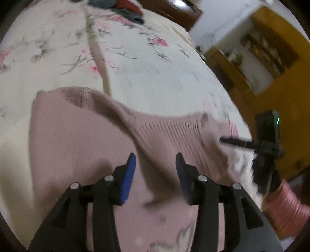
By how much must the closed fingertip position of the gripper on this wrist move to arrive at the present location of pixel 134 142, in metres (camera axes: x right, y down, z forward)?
(-0.030, -0.012, 0.043)

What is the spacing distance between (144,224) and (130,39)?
534 millimetres

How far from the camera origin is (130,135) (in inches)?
6.88

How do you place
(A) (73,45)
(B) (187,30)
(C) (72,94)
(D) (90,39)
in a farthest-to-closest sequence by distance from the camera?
(B) (187,30)
(D) (90,39)
(A) (73,45)
(C) (72,94)

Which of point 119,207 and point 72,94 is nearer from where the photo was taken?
point 119,207

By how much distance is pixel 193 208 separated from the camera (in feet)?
0.536

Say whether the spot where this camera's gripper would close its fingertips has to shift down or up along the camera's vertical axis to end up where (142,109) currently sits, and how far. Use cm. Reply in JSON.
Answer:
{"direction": "up", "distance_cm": 7.0}

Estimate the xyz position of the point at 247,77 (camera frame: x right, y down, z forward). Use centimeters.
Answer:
(182.1, -99.8, 166.7)

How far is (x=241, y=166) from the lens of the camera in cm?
32.0

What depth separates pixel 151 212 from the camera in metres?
0.129

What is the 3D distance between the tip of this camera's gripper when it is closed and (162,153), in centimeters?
5.0

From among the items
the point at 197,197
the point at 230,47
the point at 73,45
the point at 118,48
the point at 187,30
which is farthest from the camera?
the point at 230,47

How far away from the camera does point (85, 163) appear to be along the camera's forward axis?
118 millimetres

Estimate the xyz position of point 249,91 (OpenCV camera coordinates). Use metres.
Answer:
(1.372, -0.519, 1.267)

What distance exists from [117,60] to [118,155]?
249mm

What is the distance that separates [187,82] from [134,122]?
1.005 feet

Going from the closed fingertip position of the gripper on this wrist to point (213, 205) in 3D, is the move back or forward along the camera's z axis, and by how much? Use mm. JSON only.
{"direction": "back", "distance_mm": 80}

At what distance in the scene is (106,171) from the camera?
12.9 cm

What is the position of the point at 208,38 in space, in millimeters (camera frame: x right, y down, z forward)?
(915, -1558, 1485)

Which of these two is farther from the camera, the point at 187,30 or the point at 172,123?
the point at 187,30

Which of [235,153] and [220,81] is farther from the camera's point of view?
[220,81]

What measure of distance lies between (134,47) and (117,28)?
0.508ft

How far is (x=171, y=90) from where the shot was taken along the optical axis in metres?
0.317

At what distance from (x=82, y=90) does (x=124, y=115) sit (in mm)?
83

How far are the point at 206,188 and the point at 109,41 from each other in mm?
434

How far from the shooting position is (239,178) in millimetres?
274

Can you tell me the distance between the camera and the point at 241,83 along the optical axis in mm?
1374
